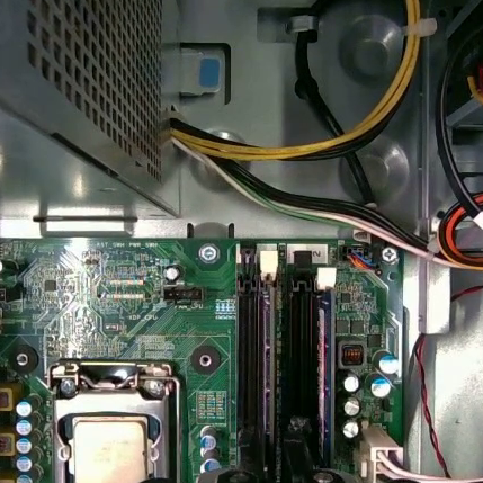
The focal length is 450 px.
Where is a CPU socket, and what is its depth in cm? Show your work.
Position in the image: (116, 412)
Endpoints: (53, 440), (180, 435)
Apparent size = √((180 - 53)² + (440 - 435)²) = 127 px
Real size ≈ 5.0 cm
Distance from the camera = focal length · real size / apparent size = 450 · 5.0 / 127 = 17.7 cm
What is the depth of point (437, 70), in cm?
18.3
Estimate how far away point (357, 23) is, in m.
0.187
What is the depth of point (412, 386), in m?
0.188
